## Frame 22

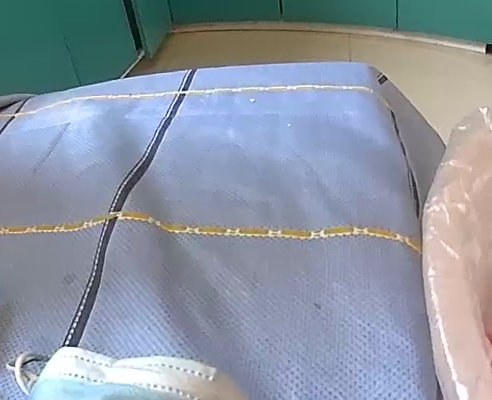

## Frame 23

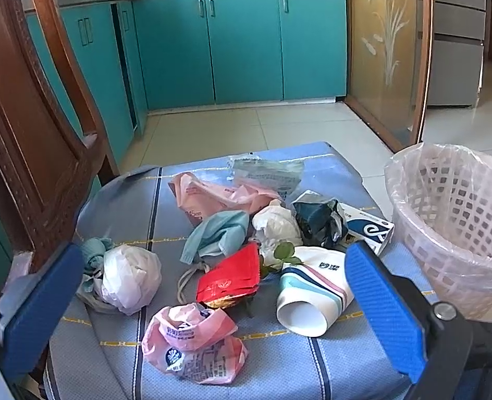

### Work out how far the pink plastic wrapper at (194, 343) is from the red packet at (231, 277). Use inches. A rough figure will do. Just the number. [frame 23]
3

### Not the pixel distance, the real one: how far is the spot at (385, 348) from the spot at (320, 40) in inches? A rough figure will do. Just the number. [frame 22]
61

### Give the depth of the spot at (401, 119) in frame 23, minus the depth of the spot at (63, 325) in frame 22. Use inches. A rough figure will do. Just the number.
44

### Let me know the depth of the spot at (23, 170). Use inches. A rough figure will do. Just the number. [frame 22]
12

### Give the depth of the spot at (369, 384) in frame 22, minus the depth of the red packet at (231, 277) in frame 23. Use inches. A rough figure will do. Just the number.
-5

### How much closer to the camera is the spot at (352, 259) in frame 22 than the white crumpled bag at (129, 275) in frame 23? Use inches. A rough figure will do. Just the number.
3

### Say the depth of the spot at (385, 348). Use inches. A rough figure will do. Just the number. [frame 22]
6

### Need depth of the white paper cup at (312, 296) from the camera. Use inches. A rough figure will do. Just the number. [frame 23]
10

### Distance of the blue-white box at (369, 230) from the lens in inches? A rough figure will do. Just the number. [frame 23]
14

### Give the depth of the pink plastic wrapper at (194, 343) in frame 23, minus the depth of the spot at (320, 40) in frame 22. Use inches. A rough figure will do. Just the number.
-53

